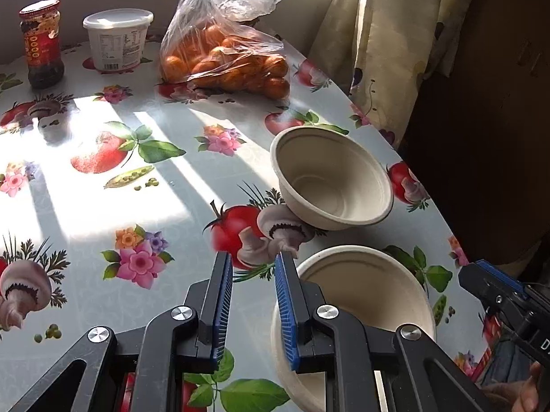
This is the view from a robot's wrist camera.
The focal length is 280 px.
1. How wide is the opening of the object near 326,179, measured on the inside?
Roughly 12.2 cm.
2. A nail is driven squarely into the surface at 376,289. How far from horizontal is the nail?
Roughly 32 deg.
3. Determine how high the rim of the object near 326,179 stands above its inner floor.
Roughly 4.7 cm.
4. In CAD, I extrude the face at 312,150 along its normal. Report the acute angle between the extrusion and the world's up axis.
Roughly 58 deg.
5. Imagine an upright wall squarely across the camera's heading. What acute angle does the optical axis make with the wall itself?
Roughly 41 deg.
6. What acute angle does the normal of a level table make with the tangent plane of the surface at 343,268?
Roughly 38 deg.
